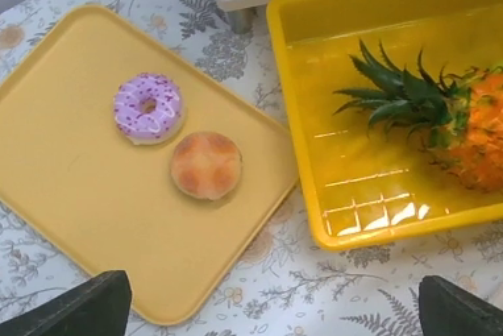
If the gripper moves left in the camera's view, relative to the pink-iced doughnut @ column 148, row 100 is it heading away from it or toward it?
toward it
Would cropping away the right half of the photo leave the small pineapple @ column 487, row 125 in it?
no
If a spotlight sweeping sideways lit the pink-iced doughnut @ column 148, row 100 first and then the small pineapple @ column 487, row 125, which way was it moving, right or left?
right
